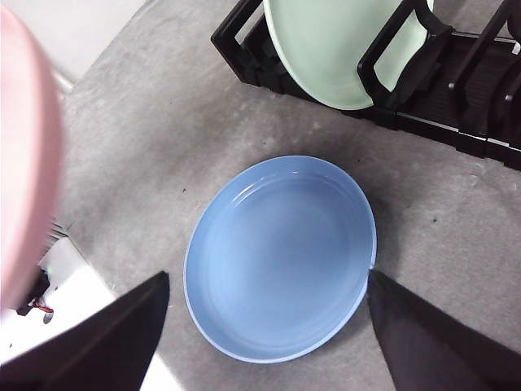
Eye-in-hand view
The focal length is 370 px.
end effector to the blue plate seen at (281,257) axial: 0.207 m
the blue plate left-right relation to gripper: Right
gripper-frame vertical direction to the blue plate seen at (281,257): Down
